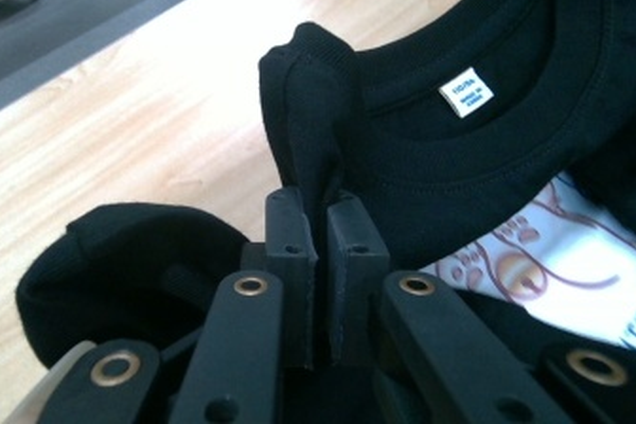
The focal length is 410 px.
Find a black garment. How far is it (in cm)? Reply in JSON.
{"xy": [557, 33], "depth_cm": 14.4}
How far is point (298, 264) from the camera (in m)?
0.082
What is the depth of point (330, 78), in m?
0.113
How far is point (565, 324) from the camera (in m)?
0.186
